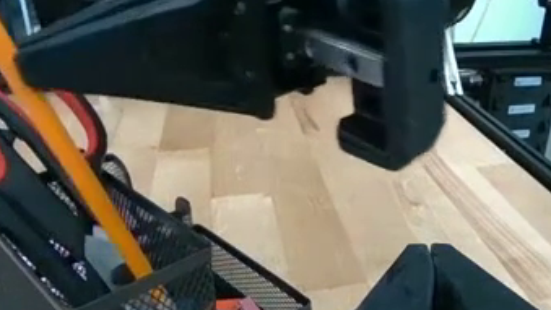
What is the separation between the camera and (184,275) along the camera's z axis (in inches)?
8.01

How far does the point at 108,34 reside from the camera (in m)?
0.18

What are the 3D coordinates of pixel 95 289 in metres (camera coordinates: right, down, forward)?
(-0.073, 0.056, 0.229)

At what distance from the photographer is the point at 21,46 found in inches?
7.18

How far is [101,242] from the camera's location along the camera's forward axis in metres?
0.25

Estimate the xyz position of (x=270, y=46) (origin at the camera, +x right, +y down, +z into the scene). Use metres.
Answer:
(-0.001, -0.039, 0.193)

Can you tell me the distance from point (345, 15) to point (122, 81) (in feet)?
0.26

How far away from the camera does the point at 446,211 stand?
40.3cm

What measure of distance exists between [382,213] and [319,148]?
0.14 meters

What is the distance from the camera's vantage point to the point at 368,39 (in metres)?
0.17

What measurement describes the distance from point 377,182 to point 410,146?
292 millimetres

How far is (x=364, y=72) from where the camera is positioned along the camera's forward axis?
6.74 inches

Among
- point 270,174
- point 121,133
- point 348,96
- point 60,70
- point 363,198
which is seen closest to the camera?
point 60,70

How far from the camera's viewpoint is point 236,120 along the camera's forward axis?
0.59 meters

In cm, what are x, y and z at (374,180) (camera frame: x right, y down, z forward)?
(8.8, 2.3, 45.7)

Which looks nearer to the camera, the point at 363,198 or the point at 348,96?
the point at 363,198

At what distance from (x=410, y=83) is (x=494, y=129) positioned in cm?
43.7

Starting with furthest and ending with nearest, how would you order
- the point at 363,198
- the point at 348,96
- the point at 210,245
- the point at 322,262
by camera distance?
1. the point at 348,96
2. the point at 363,198
3. the point at 322,262
4. the point at 210,245

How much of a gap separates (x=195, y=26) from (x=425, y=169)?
0.33 meters

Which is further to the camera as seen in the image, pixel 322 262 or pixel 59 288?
pixel 322 262

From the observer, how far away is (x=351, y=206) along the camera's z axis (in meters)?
0.42

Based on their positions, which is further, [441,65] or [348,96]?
[348,96]
